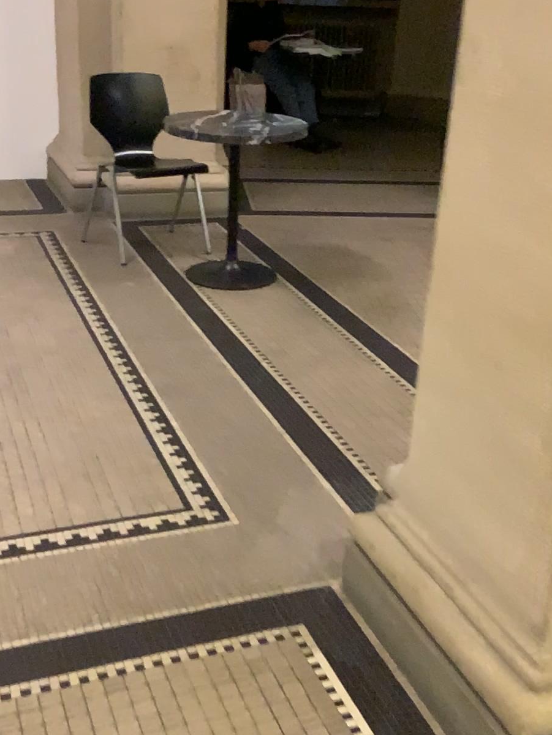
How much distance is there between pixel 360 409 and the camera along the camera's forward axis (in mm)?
3319

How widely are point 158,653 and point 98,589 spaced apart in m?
0.27

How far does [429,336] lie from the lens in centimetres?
204

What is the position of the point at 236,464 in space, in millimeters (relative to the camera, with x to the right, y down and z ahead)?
(-119, 293, 2927)

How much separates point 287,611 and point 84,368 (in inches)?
60.7

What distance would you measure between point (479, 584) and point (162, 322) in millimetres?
2281

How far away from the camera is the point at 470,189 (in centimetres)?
182

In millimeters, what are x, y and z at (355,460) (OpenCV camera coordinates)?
(244, 285, 2995)

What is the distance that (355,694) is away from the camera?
6.66ft

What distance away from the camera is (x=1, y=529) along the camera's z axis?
8.34 ft

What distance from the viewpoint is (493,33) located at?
173 cm

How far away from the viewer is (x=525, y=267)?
5.62ft

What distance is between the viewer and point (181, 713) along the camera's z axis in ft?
6.46

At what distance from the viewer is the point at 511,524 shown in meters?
1.84

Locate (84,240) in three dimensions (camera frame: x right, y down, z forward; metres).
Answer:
(-0.98, -0.65, 4.98)
